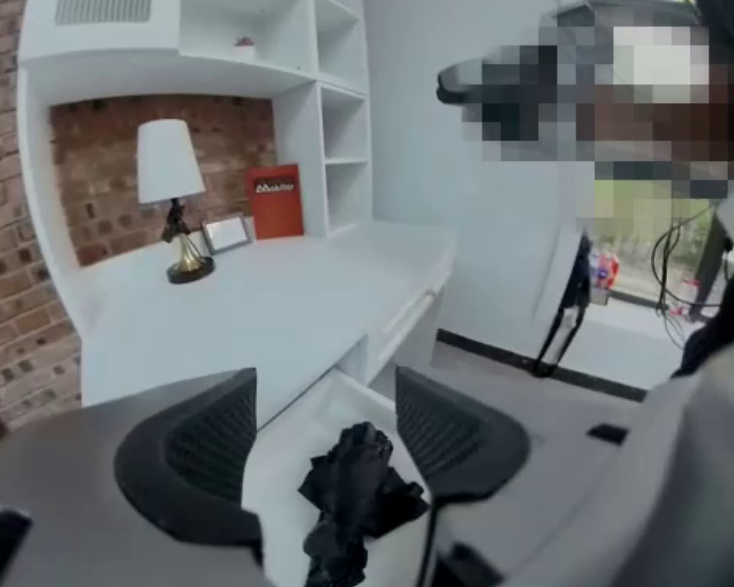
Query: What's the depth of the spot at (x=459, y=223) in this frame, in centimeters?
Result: 109.9
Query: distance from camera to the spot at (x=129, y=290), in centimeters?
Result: 42.7
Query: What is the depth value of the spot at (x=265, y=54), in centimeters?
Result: 51.3
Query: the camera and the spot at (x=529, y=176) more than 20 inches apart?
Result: Yes.
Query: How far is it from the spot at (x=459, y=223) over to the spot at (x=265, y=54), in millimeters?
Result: 1096
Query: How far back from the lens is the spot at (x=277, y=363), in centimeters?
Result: 30.7
